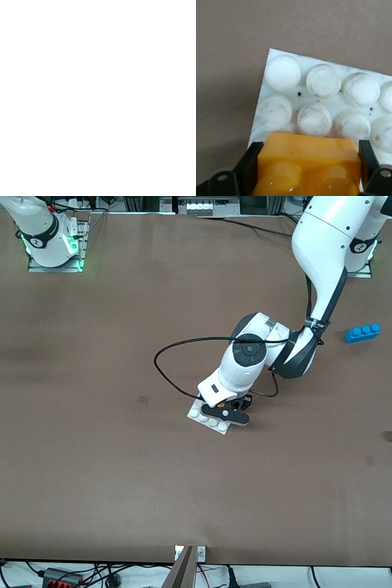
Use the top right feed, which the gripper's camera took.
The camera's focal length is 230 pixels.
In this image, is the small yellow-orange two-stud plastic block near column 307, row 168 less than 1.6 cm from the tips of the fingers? No.
